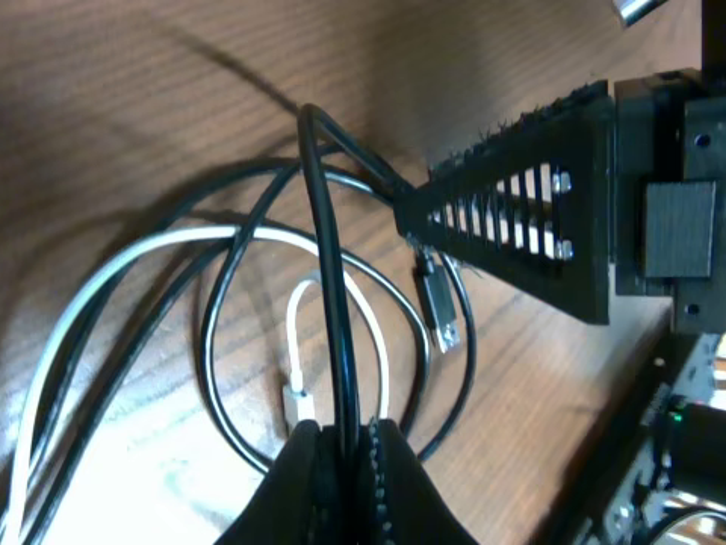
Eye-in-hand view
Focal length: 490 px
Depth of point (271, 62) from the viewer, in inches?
The range from the camera to point (271, 62) is 6.8 in.
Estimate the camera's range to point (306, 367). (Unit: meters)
Point (306, 367) appears at a camera distance of 0.188 m.
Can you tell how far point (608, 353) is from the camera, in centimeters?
The distance between the lens and point (608, 353) is 35.6 cm.
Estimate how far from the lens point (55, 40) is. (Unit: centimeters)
Point (55, 40) is at a depth of 13.0 cm.
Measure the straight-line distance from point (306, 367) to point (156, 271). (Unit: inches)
Point (306, 367) and point (156, 271) sit about 2.7 in from each other.
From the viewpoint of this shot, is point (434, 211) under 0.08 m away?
No
